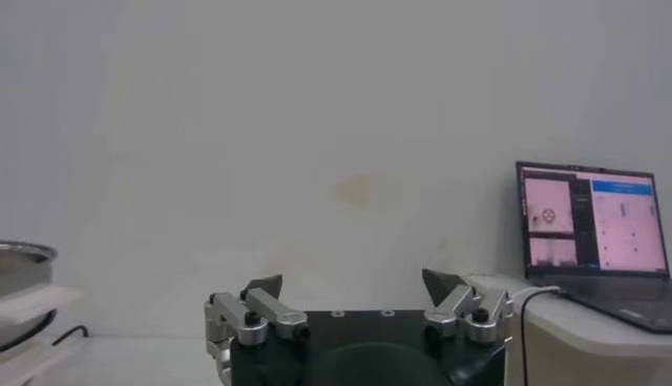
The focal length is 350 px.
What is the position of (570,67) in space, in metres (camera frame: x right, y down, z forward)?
(0.543, -0.308, 0.801)

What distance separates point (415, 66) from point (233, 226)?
1.706 ft

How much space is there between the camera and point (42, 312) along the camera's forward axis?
0.327 metres

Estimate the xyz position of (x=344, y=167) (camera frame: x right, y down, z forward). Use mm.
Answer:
(13, -69, 744)

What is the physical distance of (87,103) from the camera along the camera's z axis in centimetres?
68.2

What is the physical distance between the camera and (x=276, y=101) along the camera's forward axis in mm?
723

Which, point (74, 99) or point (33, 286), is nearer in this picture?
point (33, 286)

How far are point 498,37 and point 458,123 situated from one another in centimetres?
21.7

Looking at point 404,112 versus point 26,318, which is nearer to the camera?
point 26,318

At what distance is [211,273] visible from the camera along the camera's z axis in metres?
0.715

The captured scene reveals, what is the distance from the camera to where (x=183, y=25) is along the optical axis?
698 mm

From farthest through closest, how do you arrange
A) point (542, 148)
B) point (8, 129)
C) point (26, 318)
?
point (542, 148) → point (8, 129) → point (26, 318)

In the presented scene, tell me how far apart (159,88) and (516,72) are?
77.7 cm

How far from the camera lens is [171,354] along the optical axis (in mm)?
630

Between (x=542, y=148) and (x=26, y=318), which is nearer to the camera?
(x=26, y=318)

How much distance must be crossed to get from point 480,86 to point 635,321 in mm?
531

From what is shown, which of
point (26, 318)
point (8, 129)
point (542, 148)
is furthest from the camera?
point (542, 148)

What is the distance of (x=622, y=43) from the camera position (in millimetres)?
815

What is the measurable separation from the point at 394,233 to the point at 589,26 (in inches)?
26.34

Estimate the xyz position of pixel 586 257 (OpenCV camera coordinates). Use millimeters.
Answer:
(524, 123, 724)

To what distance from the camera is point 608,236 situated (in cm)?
74.6

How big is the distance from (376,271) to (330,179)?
8.80 inches

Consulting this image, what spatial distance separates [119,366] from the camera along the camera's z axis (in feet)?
1.890
